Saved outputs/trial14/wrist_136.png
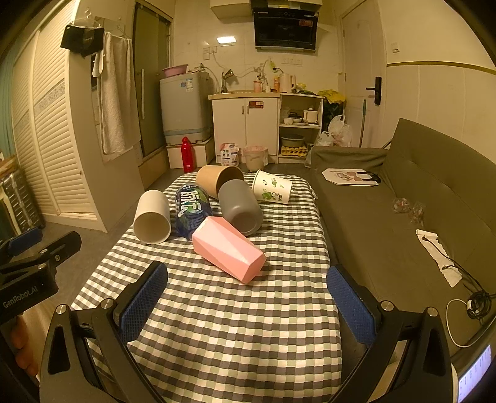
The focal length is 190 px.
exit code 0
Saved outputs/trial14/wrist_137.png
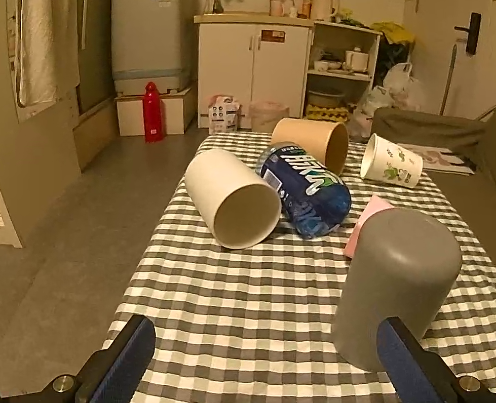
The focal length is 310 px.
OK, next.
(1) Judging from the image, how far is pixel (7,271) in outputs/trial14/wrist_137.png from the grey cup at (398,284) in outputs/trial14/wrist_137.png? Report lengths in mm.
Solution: Pixel (7,271) in outputs/trial14/wrist_137.png and the grey cup at (398,284) in outputs/trial14/wrist_137.png sit about 1258 mm from each other.
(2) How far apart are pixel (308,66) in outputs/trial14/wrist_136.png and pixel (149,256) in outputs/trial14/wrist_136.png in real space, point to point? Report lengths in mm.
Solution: The distance of pixel (308,66) in outputs/trial14/wrist_136.png from pixel (149,256) in outputs/trial14/wrist_136.png is about 2512 mm.
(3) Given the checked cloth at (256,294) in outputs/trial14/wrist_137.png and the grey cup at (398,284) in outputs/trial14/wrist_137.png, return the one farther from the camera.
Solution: Comparing the checked cloth at (256,294) in outputs/trial14/wrist_137.png with the grey cup at (398,284) in outputs/trial14/wrist_137.png, the object at greater depth is the checked cloth.
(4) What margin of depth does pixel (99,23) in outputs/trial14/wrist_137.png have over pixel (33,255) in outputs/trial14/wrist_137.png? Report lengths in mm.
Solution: Behind pixel (33,255) in outputs/trial14/wrist_137.png, at a greater camera distance, sits pixel (99,23) in outputs/trial14/wrist_137.png, by 565 mm.
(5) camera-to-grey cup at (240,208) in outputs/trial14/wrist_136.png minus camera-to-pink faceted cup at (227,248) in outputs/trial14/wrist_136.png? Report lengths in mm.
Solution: Relative to the camera, the grey cup at (240,208) in outputs/trial14/wrist_136.png is deeper than the pink faceted cup at (227,248) in outputs/trial14/wrist_136.png by 67 mm.
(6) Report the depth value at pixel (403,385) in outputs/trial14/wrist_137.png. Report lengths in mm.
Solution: The picture puts pixel (403,385) in outputs/trial14/wrist_137.png at a depth of 75 mm.
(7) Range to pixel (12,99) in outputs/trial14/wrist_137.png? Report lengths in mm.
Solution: Pixel (12,99) in outputs/trial14/wrist_137.png is at a depth of 901 mm.
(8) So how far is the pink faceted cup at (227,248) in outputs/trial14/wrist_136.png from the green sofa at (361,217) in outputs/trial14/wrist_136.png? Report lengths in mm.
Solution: The green sofa at (361,217) in outputs/trial14/wrist_136.png lies at a distance from the pink faceted cup at (227,248) in outputs/trial14/wrist_136.png of about 692 mm.
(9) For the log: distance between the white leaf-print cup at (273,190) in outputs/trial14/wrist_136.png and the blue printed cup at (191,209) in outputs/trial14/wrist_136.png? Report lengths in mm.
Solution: Straight-line distance, the white leaf-print cup at (273,190) in outputs/trial14/wrist_136.png to the blue printed cup at (191,209) in outputs/trial14/wrist_136.png: 182 mm.
